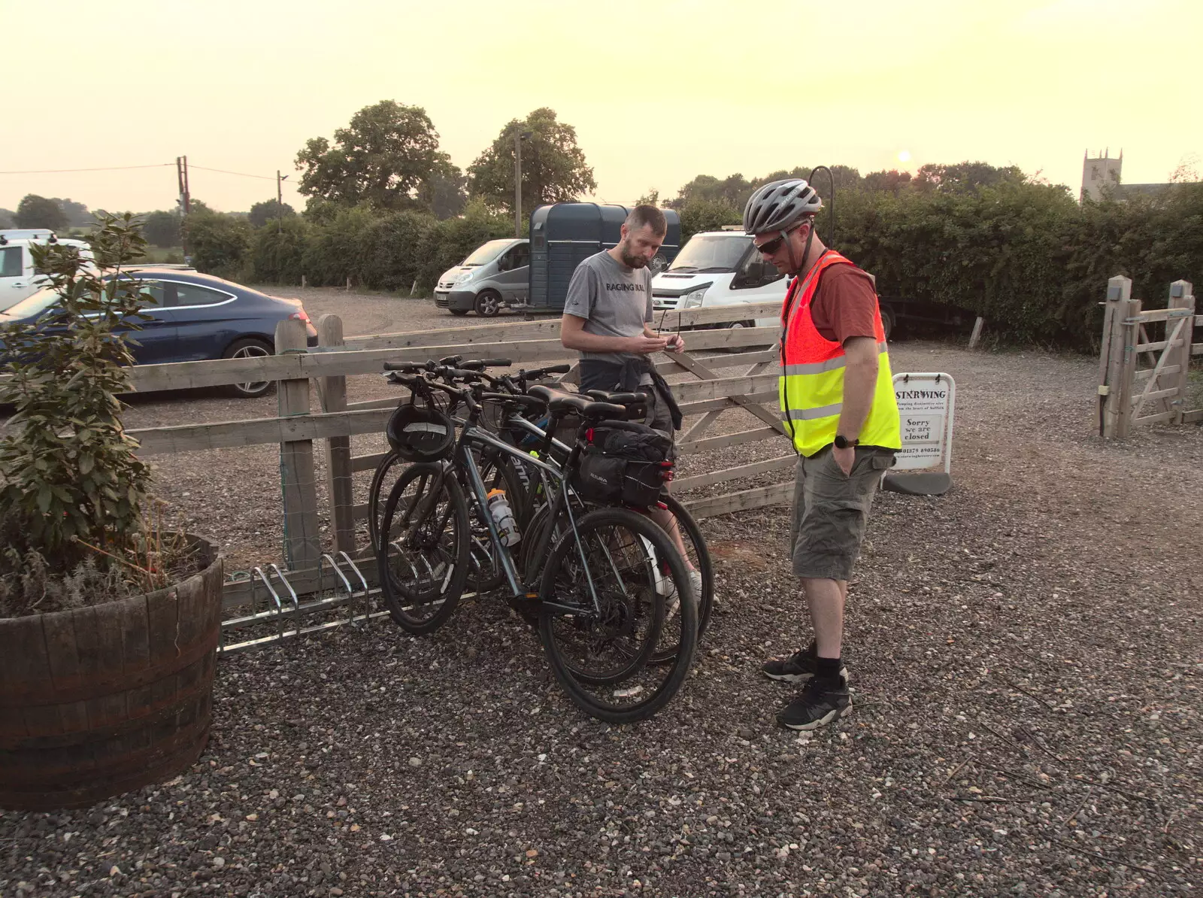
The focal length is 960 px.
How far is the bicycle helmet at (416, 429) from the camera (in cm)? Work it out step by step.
Edges: (386, 432), (454, 432)
Physical span ≈ 30.1 cm
Apparent span = 454 - 386 = 68 px
Distance = focal length × physical span / apparent span = 960 × 30.1 / 68 = 424.9 cm
